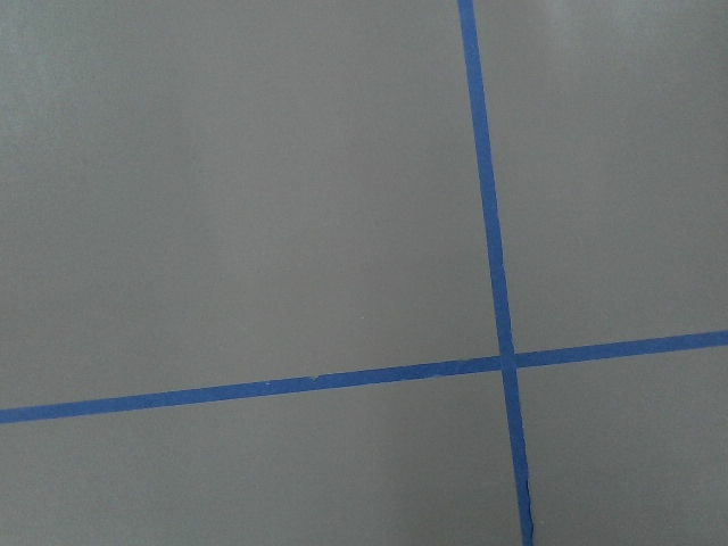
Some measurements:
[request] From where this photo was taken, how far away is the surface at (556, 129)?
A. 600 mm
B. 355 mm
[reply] B
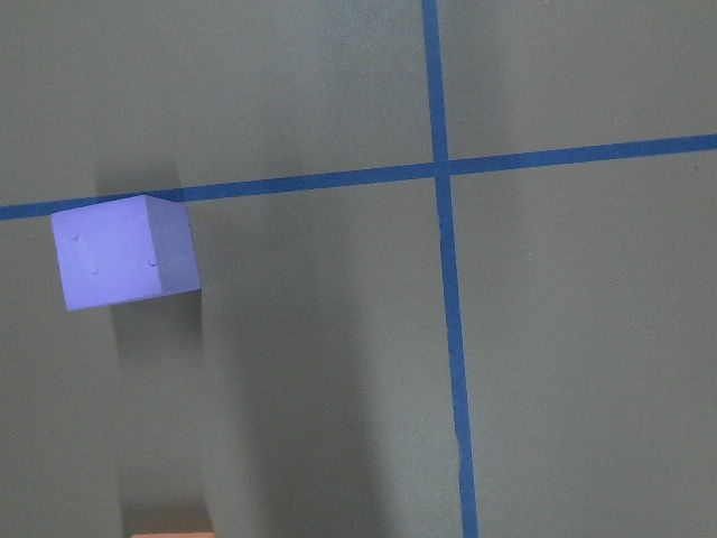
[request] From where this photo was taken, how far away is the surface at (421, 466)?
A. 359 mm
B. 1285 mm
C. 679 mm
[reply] A
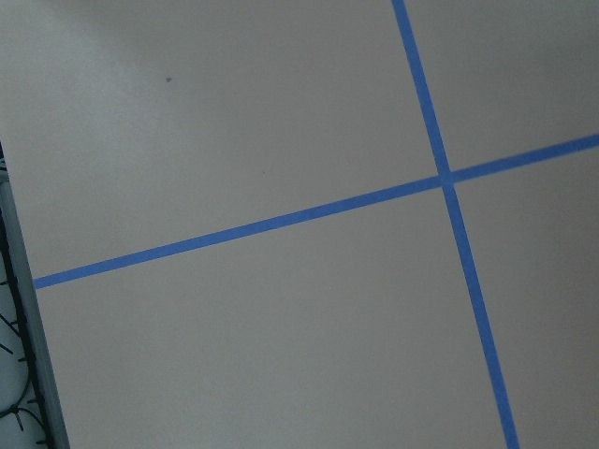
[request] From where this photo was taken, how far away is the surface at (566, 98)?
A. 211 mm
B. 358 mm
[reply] B
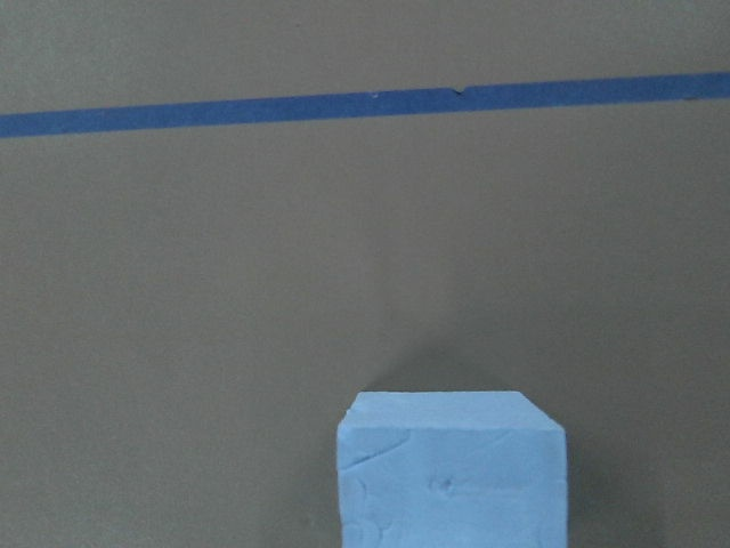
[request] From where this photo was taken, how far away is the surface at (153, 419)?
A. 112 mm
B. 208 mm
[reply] B
